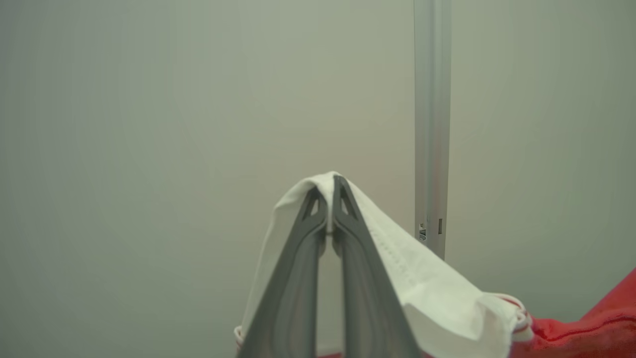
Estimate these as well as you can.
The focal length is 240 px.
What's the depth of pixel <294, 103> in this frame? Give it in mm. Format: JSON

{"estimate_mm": 403}

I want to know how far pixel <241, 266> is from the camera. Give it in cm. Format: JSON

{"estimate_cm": 42.3}

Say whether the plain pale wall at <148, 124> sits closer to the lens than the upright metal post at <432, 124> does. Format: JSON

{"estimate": true}

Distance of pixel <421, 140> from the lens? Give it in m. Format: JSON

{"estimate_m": 0.464}

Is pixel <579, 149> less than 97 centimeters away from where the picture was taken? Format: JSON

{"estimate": true}

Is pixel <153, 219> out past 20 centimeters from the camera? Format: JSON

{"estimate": true}

